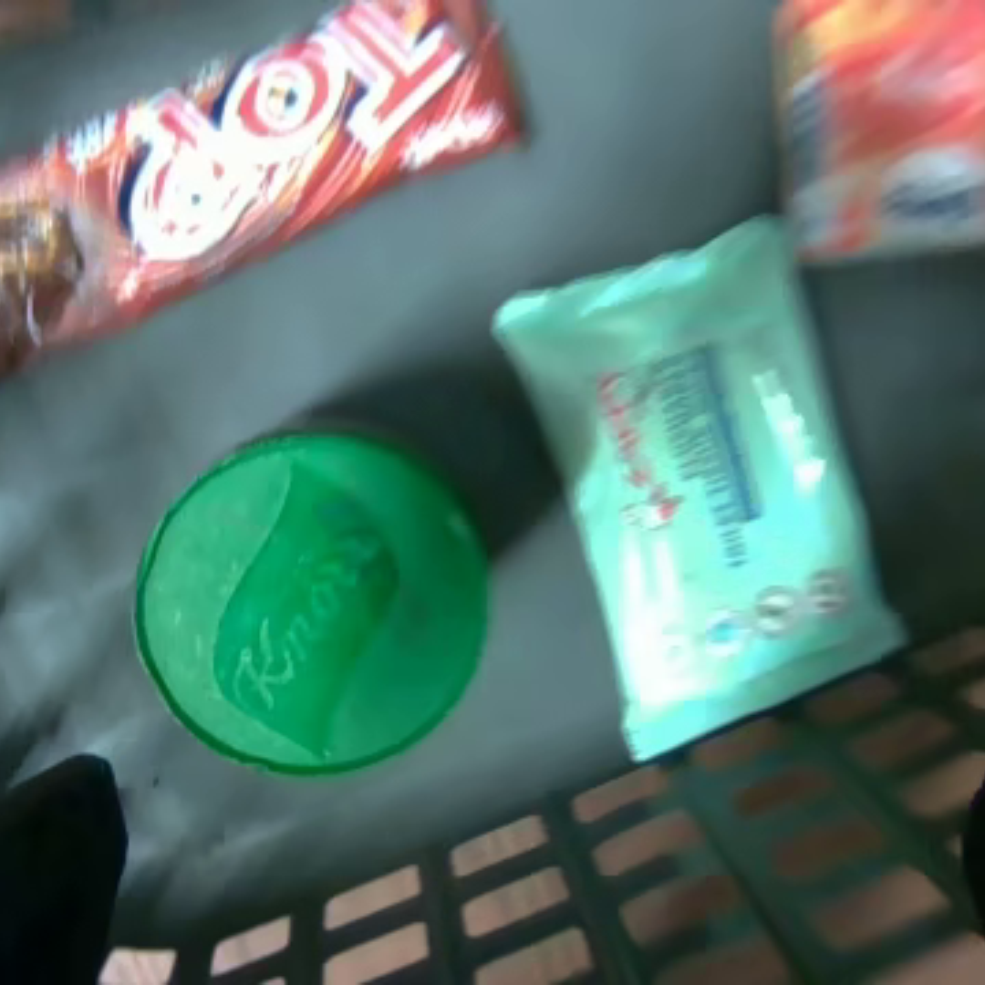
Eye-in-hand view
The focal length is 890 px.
<question>For alignment with the red-orange snack packet at (4, 272), how much vertical motion in the tool frame does the gripper need in m? A rough figure will do. Use a full sentence.</question>
<answer>In the gripper's frame, the red-orange snack packet at (4, 272) sits relative to its pointing line, up or down, at 0.03 m up.</answer>
<question>Must the jaws be moved left so they line up with the red-orange snack packet at (4, 272)? Answer yes or no.</question>
<answer>yes</answer>
<question>In the direction the gripper is pointing, how far off is the red-orange snack packet at (4, 272) in m? A rough figure will do. Use a full sentence.</question>
<answer>The remaining forward travel before the fingers are even with the red-orange snack packet at (4, 272) is 0.14 m.</answer>
